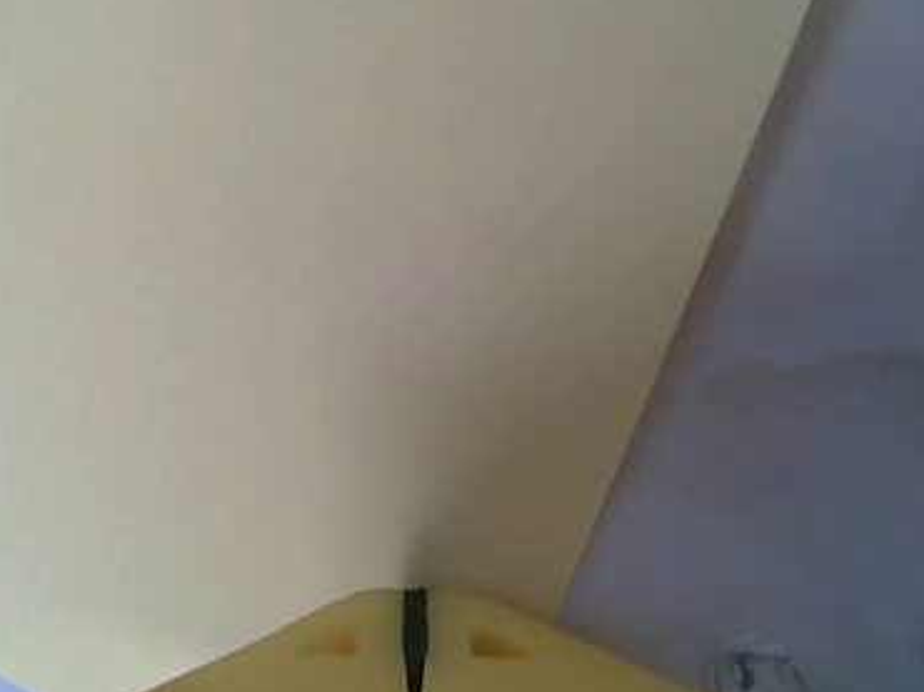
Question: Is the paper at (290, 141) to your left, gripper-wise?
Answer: yep

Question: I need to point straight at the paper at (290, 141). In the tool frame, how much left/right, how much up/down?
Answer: left 1.2 cm and up 4.4 cm

